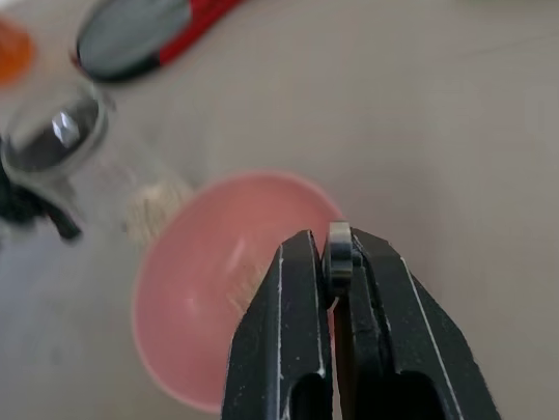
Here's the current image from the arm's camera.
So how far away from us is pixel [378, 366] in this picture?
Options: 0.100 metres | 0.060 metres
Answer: 0.060 metres
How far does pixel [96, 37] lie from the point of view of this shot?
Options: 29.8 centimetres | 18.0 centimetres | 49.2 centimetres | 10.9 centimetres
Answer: 49.2 centimetres
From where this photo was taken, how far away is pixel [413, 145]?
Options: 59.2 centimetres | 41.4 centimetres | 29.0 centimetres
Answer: 29.0 centimetres
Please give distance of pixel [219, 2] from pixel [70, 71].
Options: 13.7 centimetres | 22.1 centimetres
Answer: 22.1 centimetres
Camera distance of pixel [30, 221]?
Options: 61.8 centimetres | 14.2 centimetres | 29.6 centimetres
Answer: 29.6 centimetres
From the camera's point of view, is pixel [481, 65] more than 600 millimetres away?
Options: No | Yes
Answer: No
